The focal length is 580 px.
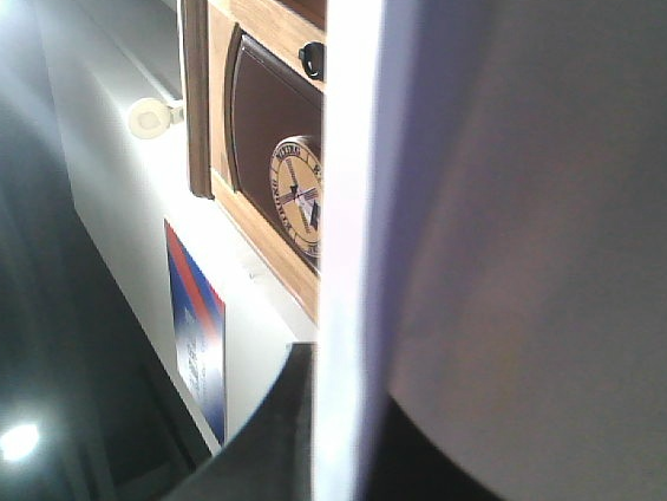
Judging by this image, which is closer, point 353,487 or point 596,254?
point 353,487

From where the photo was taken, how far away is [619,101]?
365 mm

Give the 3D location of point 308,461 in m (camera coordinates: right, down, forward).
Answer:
(-0.003, 0.027, 0.076)

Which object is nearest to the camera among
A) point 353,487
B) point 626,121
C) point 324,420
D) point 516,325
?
point 353,487

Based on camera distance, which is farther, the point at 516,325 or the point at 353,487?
the point at 516,325

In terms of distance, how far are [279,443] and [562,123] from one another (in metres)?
0.360

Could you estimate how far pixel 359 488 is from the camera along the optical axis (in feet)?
0.236

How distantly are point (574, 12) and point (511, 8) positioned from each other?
4.0 cm

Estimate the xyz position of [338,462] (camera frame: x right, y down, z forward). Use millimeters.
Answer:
(1, 32, 91)

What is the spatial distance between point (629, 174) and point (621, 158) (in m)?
0.011

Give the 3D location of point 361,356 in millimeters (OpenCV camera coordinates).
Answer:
(6, 22, 120)

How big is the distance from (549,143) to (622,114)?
47mm

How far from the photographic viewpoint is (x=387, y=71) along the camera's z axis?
0.315 feet

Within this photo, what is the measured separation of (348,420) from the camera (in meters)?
0.089

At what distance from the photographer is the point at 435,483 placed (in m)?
0.071

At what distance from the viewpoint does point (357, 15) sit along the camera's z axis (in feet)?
0.259

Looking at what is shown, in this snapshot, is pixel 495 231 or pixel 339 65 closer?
pixel 339 65

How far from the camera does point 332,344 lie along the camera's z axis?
0.376 feet

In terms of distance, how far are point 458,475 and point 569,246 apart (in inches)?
13.94

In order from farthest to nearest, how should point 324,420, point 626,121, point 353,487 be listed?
1. point 626,121
2. point 324,420
3. point 353,487

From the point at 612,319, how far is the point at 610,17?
197mm

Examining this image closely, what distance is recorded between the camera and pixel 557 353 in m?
0.428

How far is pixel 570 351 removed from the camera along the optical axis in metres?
0.422
